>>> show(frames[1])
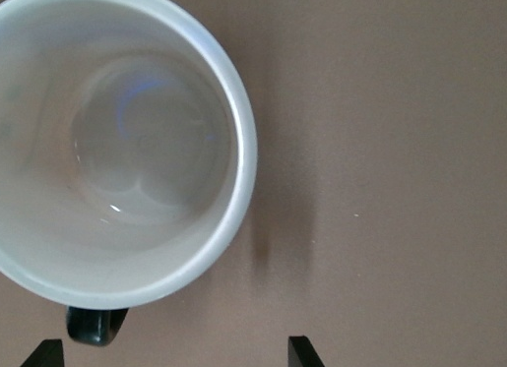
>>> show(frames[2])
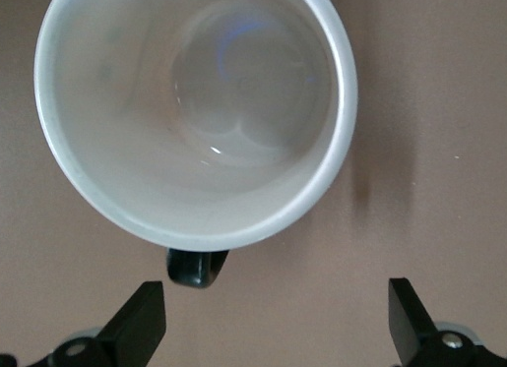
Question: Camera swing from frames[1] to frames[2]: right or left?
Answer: left

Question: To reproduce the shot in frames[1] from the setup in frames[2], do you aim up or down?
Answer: up

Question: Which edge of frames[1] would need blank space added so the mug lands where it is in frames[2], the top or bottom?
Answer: bottom

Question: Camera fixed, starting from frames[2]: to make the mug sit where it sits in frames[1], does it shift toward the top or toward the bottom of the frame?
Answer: toward the bottom

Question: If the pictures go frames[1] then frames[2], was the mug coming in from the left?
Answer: yes

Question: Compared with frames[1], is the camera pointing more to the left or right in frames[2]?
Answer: left

